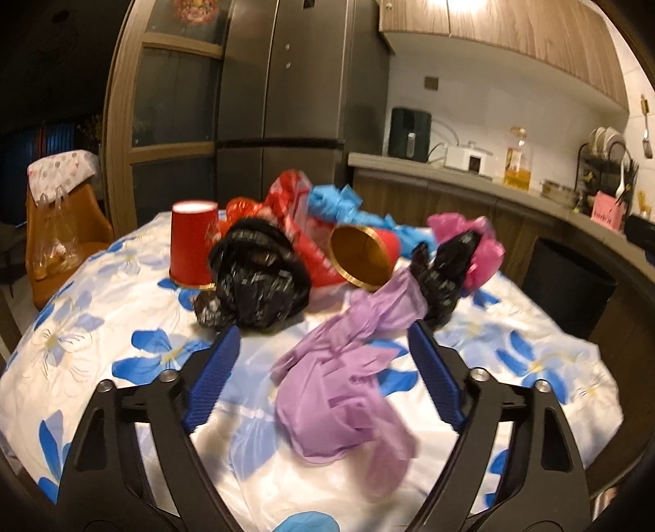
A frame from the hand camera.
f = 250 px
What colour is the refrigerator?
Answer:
The refrigerator is a dark silvery grey.
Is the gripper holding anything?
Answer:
No, the gripper's jaws are open and not holding anything.
The upright red cup at (192, 242) — depth (inches)?
Answer:
9.1
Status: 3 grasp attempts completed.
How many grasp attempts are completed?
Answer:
3 grasp attempts.
Looking at this photo, would you say the black bag at (254, 282) is nearer to the camera than pixel (467, 120)? (yes/no)
Answer:
Yes
What's the spatial distance between the black bag at (254, 282) and the flowered tablecloth at (122, 327) (inches)?
Answer:
5.5
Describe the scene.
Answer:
A table with a floral cloth holds two cups and several crumpled plastic bags in different colours. Behind it is a kitchen with a counter, wooden cabinets and a tall fridge, and a chair stands to the left. Open gripper jaws are visible at the bottom.
Which is farther out, the flowered tablecloth at (122, 327) or the crumpled purple bag at (339, 385)?
Answer:
flowered tablecloth
